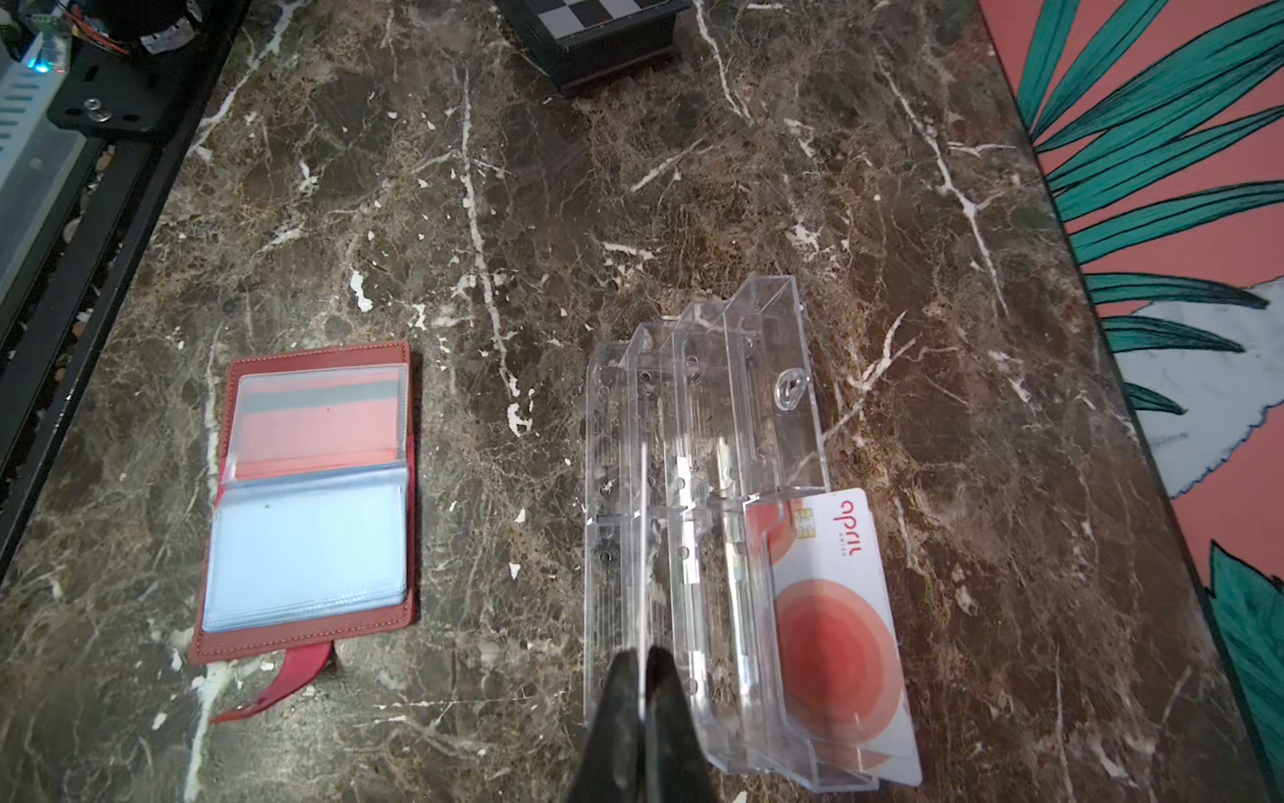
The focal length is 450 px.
Query: Determine the vector, in cm, from the camera's origin to the red-orange circle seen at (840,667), with components along x right, y down, z forward.
Result: (7.7, 9.0, 17.2)
